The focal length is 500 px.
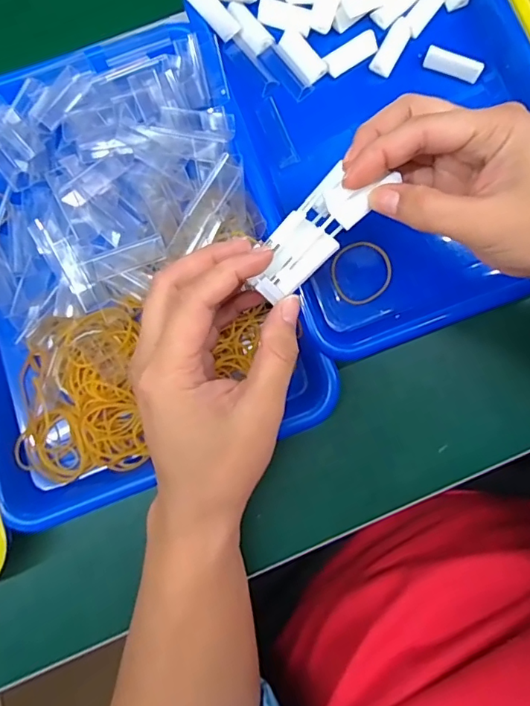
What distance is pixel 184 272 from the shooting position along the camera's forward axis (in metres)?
0.285

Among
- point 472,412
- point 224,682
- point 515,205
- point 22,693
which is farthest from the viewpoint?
point 22,693

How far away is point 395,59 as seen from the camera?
37.6 centimetres

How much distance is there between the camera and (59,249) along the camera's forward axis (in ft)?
1.183

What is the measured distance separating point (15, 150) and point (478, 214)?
33.1 centimetres

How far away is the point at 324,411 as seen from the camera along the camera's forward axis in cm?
36.3

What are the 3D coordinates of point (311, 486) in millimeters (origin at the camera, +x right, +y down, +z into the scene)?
(36, 98, 404)

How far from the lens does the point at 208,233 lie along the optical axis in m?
0.362

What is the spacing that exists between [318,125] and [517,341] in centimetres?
23.4

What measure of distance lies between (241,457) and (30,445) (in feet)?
0.603

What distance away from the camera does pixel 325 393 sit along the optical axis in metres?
0.364

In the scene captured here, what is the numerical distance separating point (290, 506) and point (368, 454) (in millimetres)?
71

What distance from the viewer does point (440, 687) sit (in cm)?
32.2

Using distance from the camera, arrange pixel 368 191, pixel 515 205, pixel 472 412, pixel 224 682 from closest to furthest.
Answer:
pixel 515 205
pixel 368 191
pixel 224 682
pixel 472 412

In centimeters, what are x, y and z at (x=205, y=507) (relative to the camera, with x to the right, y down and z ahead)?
(-3.2, 8.1, 29.2)

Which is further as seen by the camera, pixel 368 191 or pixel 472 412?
pixel 472 412

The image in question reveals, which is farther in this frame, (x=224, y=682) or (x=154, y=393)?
(x=224, y=682)

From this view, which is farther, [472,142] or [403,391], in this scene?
[403,391]

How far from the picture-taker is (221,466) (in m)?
0.282

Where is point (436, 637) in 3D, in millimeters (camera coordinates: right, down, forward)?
(109, 175, 350)

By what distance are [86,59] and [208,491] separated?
0.326 meters

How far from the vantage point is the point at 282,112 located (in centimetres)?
37.8

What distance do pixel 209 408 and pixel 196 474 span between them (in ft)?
0.114
